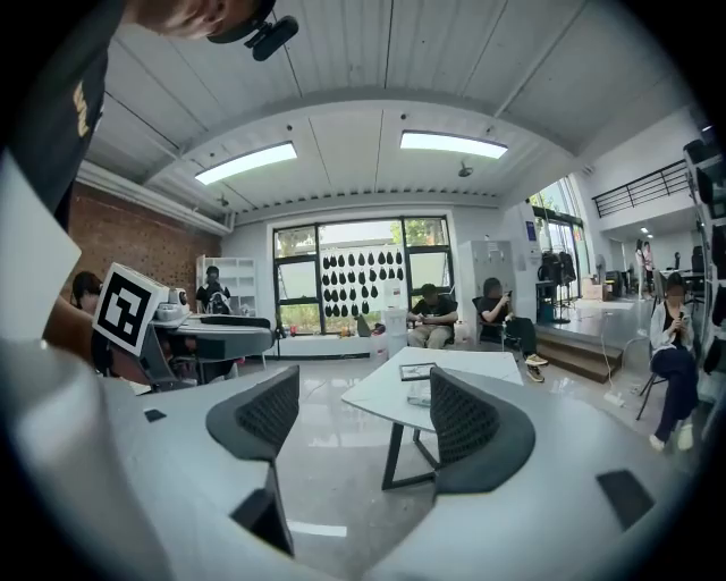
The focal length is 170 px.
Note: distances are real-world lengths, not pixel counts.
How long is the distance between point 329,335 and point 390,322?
122.3 cm

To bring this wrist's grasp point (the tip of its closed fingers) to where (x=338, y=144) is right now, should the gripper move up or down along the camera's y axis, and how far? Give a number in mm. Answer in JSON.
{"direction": "up", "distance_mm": 1681}

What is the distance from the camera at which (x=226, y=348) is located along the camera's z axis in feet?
0.451

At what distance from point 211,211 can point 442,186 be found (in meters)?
4.301

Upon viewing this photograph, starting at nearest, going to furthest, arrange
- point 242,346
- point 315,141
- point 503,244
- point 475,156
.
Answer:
1. point 242,346
2. point 315,141
3. point 475,156
4. point 503,244

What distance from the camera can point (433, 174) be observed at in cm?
229.8

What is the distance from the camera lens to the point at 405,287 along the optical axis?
3230mm

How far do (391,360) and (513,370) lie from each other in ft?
2.159

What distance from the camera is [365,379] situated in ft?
2.539

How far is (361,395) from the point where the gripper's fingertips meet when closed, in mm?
668

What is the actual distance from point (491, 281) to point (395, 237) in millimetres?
1912

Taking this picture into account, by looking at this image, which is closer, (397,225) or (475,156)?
(475,156)

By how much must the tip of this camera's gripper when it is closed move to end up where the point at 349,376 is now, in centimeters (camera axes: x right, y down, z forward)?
(-17.8, 123.0, 212.2)

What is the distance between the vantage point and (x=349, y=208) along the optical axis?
2913 mm

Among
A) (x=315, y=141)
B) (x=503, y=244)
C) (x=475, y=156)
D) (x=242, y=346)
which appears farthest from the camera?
(x=503, y=244)

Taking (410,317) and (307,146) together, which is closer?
(307,146)

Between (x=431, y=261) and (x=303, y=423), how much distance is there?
3.273 metres

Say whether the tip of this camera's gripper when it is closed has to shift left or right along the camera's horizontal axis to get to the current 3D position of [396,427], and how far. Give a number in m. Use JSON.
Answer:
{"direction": "right", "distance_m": 0.155}

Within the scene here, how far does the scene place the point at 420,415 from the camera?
0.477 metres

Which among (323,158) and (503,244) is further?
(503,244)

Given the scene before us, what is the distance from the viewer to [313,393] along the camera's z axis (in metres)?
1.796

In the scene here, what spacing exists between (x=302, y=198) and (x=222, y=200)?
130.9cm

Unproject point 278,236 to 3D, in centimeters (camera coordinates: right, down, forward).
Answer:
(-175.1, -99.8, 326.2)

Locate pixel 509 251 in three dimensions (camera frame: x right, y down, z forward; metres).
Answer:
(2.616, -0.597, 2.473)

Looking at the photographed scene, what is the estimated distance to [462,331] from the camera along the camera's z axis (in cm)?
267.2

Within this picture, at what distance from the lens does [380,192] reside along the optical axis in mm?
2824

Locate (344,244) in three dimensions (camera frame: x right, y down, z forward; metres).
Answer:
(-0.368, -0.785, 3.267)
